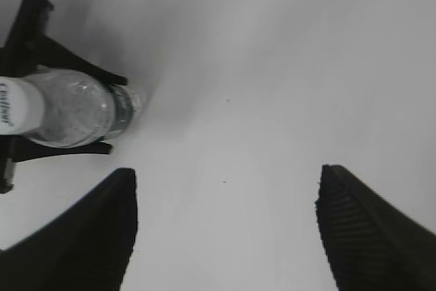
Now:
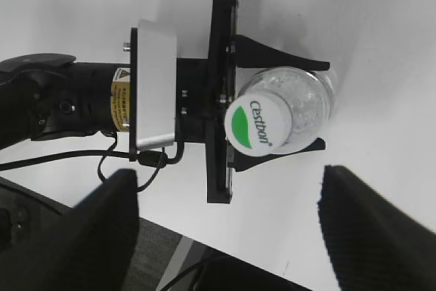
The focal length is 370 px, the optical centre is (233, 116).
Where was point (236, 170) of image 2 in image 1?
[13, 160]
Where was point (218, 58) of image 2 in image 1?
[13, 50]
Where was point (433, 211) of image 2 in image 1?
[204, 223]
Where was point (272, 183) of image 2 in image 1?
[68, 187]
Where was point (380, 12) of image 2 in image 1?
[186, 48]
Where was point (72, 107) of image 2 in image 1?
out of view
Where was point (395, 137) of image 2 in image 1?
[184, 155]
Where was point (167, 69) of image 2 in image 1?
out of view
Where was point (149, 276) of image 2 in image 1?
out of view
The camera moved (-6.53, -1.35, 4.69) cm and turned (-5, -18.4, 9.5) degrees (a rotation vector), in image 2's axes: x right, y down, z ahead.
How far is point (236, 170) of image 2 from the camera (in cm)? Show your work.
In image 1: (13, 160)
Lens distortion: small
Corrected for the turn = (13, 160) rotated by (5, 18.4, -9.5) degrees = (159, 146)
Parallax in x = 159 − 236 = -77 px
Pixels from centre = 159 − 233 = -74 px
Depth = (focal length × move right − pixels from centre × move ahead) / parallax = (370 × (-6.53) − (-74) × 4.69) / (-77) = (-2416.1 − (-347.06)) / (-77) = -2069.04 / (-77) = 26.9 cm
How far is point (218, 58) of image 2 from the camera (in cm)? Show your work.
In image 1: (13, 50)
Lens distortion: small
Corrected for the turn = (13, 50) rotated by (5, 18.4, -9.5) degrees = (141, 51)
Parallax in x = 141 − 218 = -77 px
Pixels from centre = 141 − 233 = -92 px
Depth = (focal length × move right − pixels from centre × move ahead) / parallax = (370 × (-6.53) − (-92) × 4.69) / (-77) = (-2416.1 − (-431.48)) / (-77) = -1984.62 / (-77) = 25.8 cm
